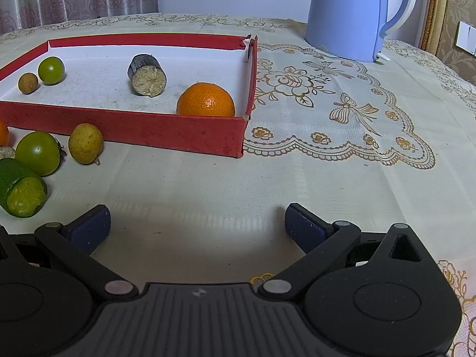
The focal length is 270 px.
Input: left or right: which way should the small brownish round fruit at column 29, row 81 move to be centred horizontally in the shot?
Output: Right.
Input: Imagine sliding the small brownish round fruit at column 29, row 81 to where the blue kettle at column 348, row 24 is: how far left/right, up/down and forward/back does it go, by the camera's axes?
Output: Right by 45.8 centimeters, up by 12.7 centimeters, forward by 10.1 centimeters.
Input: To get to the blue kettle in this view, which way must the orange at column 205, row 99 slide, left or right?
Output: Right.
